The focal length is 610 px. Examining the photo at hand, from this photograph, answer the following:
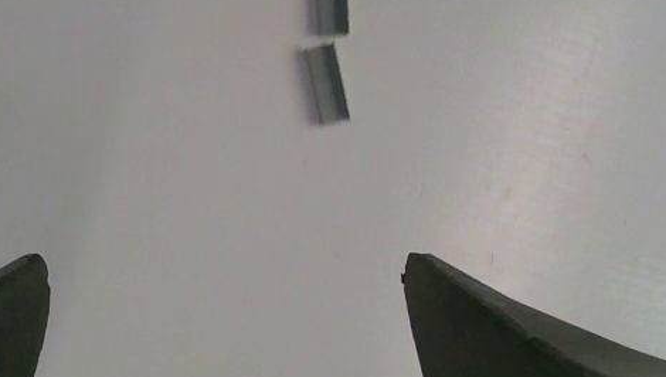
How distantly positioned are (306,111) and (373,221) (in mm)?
60

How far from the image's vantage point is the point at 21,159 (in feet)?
0.832

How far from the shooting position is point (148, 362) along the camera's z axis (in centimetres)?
27.3

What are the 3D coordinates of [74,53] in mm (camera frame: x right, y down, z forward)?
(-113, -60, 255)

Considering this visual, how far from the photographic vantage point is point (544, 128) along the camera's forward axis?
0.302m

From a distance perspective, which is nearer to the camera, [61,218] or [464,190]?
[61,218]

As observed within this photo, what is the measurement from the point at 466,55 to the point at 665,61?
9.5 cm

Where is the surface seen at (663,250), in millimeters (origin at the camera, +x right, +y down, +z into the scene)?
(156, 30, 320)

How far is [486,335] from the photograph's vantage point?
0.109 metres

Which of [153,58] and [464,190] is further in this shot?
[464,190]

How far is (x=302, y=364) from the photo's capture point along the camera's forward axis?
288mm

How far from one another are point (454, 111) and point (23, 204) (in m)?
0.200

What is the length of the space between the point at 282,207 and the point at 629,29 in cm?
18.0

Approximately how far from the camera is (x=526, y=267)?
12.07 inches

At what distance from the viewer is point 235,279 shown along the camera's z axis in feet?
0.912

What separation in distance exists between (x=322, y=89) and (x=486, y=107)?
77mm

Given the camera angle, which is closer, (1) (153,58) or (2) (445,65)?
(1) (153,58)

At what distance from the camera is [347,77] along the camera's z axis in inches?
11.07

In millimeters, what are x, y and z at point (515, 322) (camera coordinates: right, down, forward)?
(29, 22, 104)

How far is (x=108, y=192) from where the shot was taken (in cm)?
26.3

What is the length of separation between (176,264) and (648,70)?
0.237 meters
